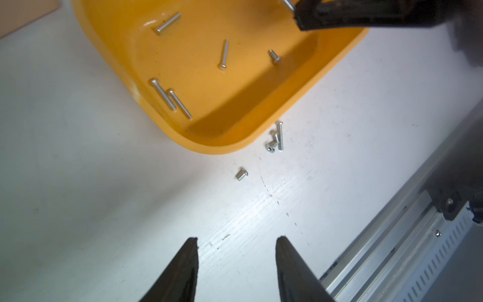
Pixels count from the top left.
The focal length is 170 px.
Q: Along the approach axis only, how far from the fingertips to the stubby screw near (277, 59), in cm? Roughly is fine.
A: 17 cm in the pointing direction.
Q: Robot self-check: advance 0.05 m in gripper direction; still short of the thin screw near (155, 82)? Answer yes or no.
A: Yes.
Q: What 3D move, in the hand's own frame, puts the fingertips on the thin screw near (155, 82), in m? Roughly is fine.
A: The TCP reaches the thin screw near (155, 82) after a tool-frame translation of 0.08 m to the left, 0.07 m up and 0.12 m forward.
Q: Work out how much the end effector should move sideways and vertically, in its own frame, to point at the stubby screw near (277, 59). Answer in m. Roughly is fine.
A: In the gripper's frame, pointing the fingers straight at the stubby screw near (277, 59) calls for a shift of 0.05 m to the right and 0.09 m up.
